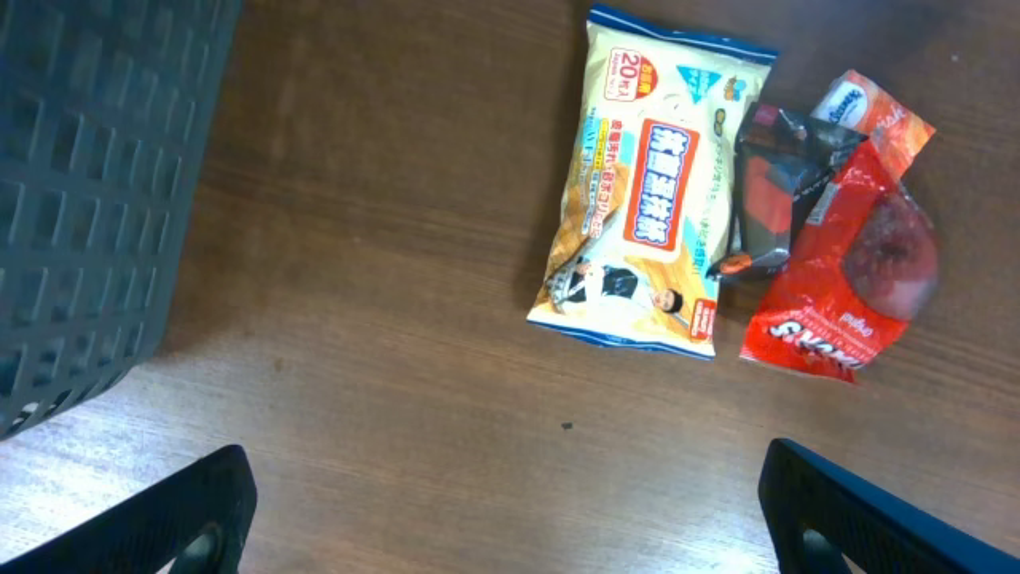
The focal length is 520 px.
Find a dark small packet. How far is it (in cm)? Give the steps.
Position in the image: (794, 149)
Edges: (759, 276), (808, 116)
Size in pixels = √((808 - 759)² + (276 - 116)²) = 167 px
True size ≈ 11.8 cm
Depth = focal length · true size / size in pixels = 520 · 11.8 / 167 = 36.7 cm
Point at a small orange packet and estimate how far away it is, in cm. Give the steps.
Position in the image: (858, 106)
Edges: (830, 89), (915, 154)
Size in pixels = √((915 - 830)² + (154 - 89)²) = 107 px
True size ≈ 7.6 cm
Depth = focal length · true size / size in pixels = 520 · 7.6 / 107 = 36.9 cm
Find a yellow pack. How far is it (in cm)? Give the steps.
Position in the image: (628, 294)
Edges: (617, 345), (682, 32)
Size in pixels = √((682 - 617)² + (345 - 32)²) = 320 px
True size ≈ 22.2 cm
Depth = focal length · true size / size in pixels = 520 · 22.2 / 320 = 36.1 cm
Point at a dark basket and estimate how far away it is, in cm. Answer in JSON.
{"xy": [112, 62], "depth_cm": 25.0}
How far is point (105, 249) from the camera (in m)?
0.282
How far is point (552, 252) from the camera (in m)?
0.362
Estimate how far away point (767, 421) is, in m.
0.388
